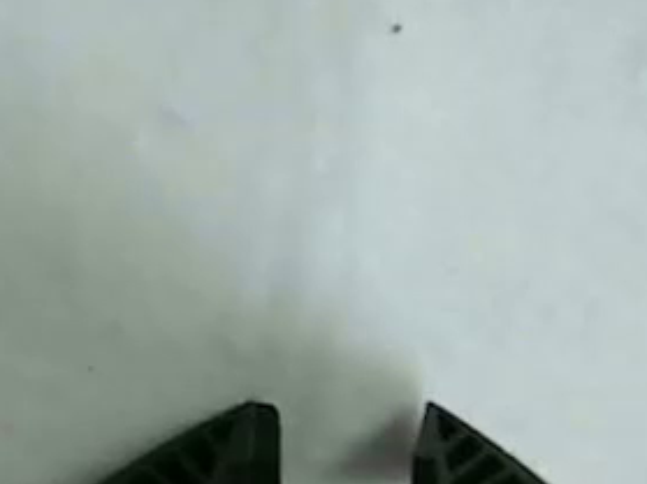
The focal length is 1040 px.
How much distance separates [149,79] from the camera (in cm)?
11.1

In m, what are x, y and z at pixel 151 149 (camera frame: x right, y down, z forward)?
(-0.018, -0.010, 0.112)

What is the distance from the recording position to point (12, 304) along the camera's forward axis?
0.111m

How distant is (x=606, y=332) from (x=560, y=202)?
0.057 ft

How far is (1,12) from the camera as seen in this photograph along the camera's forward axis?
0.351 feet

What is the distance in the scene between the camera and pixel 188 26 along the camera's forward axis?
0.364ft

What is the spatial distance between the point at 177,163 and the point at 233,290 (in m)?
0.015

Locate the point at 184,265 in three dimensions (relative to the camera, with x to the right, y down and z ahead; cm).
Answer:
(-1.5, 0.3, 11.4)

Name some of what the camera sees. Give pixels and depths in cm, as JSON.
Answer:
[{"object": "white table", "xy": [497, 12], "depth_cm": 11.8}]

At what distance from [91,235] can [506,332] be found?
0.162ft

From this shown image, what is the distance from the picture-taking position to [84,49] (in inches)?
4.29

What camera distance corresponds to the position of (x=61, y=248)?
0.364 feet

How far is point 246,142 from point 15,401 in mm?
37

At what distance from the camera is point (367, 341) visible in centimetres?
12.0

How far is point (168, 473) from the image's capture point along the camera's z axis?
0.109 metres
